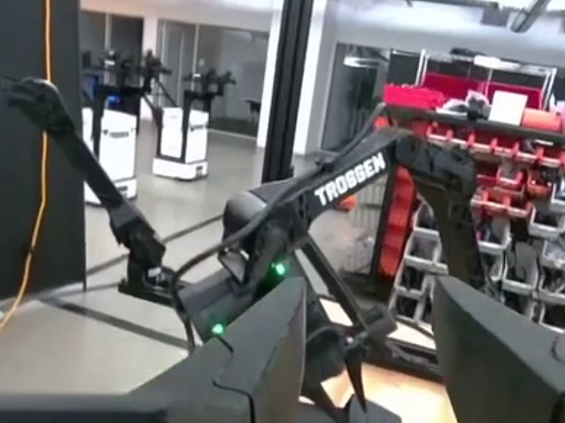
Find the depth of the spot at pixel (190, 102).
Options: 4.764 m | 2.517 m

4.764 m

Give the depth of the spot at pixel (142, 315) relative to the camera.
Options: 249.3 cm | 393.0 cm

249.3 cm

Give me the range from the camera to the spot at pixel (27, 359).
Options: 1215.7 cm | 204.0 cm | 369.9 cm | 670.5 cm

204.0 cm

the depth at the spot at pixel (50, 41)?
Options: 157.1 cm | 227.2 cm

227.2 cm

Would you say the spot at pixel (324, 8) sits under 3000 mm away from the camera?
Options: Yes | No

No

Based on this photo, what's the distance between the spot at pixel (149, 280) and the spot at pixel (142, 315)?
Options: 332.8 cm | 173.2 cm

173.2 cm

